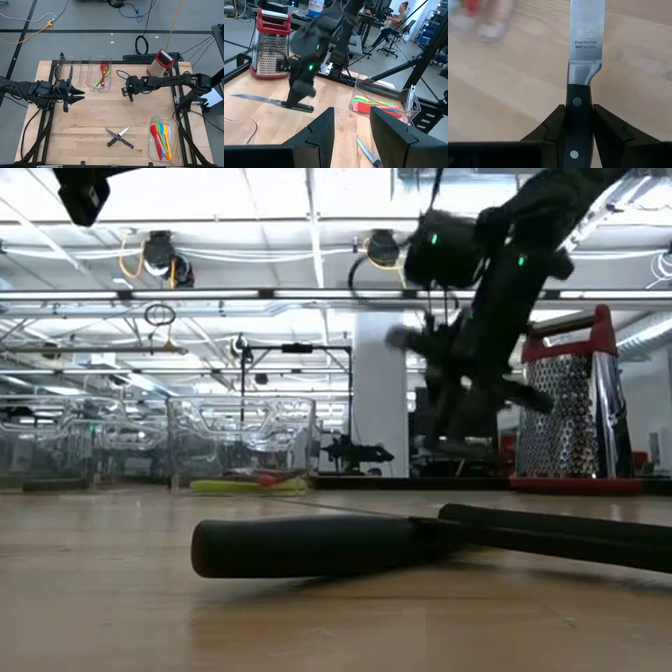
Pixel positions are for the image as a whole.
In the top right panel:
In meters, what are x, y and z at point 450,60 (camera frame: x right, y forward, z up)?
(-0.169, 0.234, 0.036)

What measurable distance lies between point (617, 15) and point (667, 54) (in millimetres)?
62

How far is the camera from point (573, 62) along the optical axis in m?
0.101

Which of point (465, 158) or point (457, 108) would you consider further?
point (457, 108)

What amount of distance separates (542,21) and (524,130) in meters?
0.137

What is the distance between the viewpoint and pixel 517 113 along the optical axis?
0.633 ft

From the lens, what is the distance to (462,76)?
225 mm

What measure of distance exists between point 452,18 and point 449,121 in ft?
0.518

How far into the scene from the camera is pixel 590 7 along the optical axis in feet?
0.319

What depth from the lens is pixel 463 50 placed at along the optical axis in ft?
0.739

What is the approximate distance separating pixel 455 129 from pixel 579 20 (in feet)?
0.799

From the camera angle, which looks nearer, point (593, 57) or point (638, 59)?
point (593, 57)

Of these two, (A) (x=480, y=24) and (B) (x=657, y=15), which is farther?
(A) (x=480, y=24)

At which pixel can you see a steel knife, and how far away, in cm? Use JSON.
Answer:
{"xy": [583, 32], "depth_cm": 9.9}

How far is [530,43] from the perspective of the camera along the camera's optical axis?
0.615ft

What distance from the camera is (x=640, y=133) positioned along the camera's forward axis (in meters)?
0.063

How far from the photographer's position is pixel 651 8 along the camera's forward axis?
14.3 cm

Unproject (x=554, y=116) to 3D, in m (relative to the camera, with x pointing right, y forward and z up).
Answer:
(-0.003, 0.083, -0.018)
